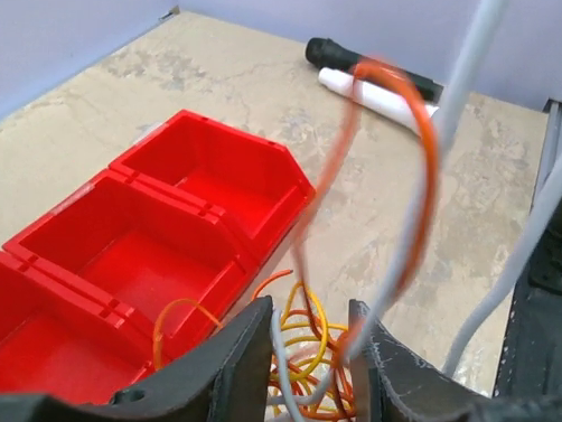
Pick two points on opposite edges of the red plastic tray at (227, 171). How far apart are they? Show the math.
Real size: about 18.2 cm
Edges: (156, 131), (294, 219)
Size in the image = sqrt((294 - 156)^2 + (219 - 131)^2) = 164 px
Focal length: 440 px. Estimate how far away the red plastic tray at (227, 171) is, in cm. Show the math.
Distance from the camera = focal length * real size / size in the image = 440 * 18.2 / 164 = 48.8 cm
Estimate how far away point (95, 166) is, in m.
0.551
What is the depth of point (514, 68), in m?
0.700
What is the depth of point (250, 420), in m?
0.102
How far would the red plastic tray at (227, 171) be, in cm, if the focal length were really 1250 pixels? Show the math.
Distance from the camera = focal length * real size / size in the image = 1250 * 18.2 / 164 = 138.7 cm
